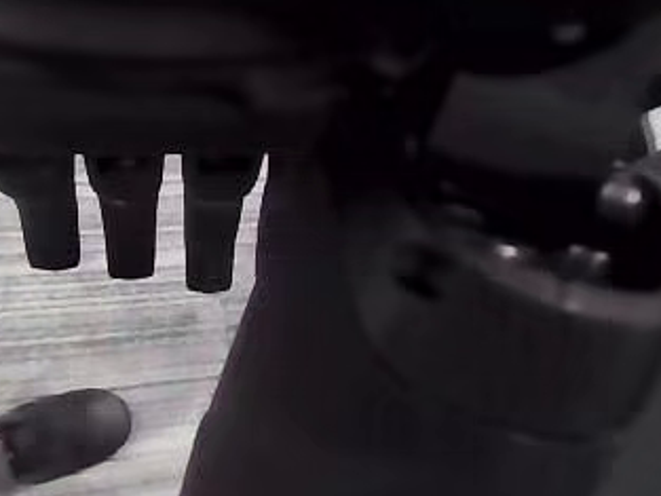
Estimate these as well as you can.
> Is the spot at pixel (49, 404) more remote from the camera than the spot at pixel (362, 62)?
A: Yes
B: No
A: Yes
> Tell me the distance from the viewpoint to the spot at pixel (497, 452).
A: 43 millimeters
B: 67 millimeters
B: 67 millimeters
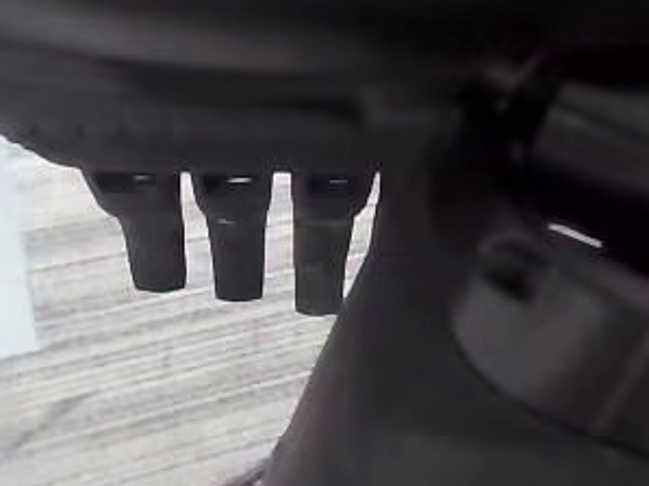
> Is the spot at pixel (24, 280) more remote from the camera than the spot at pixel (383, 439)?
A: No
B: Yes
B: Yes
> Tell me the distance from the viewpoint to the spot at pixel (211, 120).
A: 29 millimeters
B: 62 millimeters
B: 62 millimeters
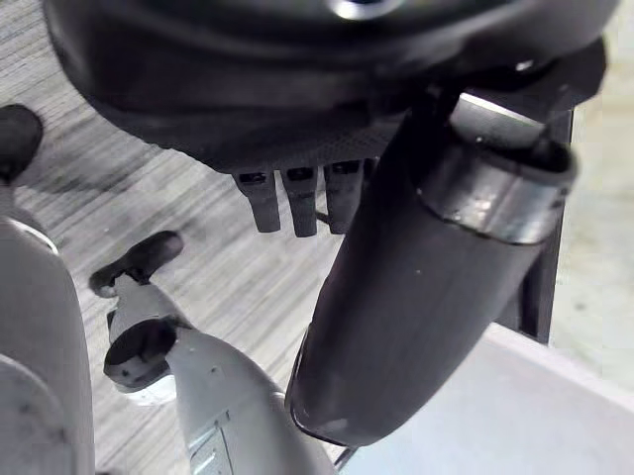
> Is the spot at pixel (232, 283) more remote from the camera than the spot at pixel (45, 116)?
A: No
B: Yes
B: Yes
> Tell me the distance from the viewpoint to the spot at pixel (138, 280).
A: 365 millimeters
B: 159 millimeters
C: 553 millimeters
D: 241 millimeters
C: 553 millimeters
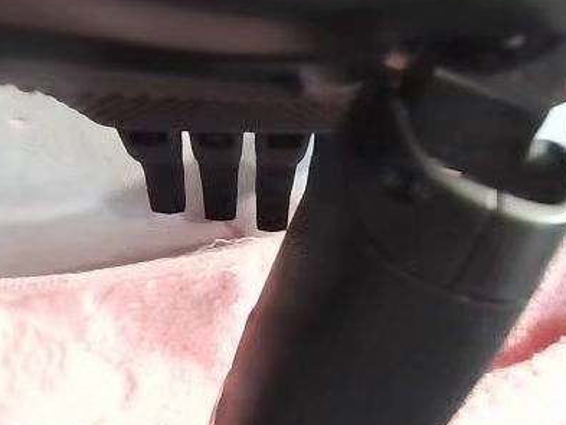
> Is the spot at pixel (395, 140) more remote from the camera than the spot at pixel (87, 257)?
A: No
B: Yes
A: No
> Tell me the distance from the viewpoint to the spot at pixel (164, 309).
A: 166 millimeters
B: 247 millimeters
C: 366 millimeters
A: 166 millimeters
